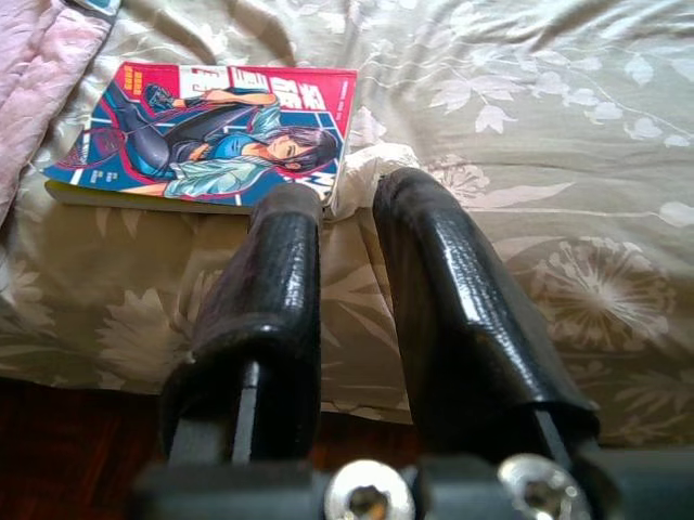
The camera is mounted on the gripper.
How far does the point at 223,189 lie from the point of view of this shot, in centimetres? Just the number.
30.2
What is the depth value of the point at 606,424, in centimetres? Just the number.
37.6
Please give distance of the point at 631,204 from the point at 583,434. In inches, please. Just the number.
11.1
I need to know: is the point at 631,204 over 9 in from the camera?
yep
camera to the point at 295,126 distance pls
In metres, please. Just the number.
0.331
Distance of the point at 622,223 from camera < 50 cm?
yep
